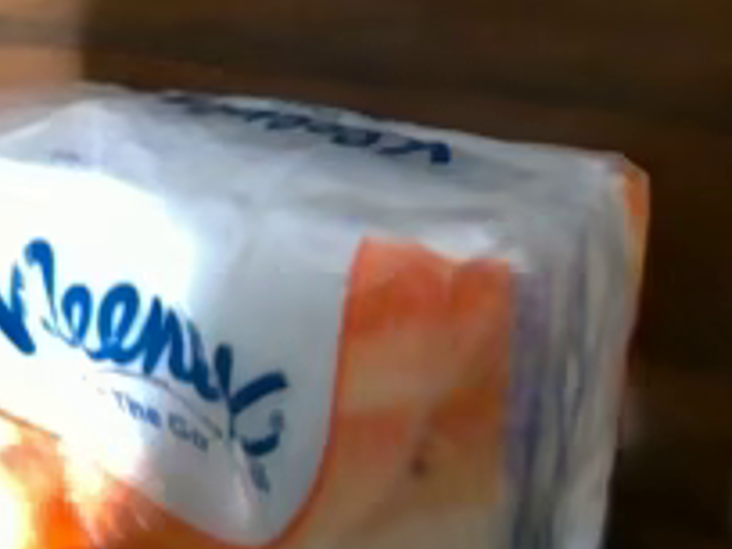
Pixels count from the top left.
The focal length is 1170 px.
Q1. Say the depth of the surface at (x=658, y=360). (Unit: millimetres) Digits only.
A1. 89

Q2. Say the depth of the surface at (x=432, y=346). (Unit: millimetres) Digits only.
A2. 67

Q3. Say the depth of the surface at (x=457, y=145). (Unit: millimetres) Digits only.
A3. 87

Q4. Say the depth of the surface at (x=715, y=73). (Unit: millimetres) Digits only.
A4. 81

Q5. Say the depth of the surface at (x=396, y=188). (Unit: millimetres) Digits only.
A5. 74

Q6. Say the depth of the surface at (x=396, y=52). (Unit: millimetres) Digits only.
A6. 90

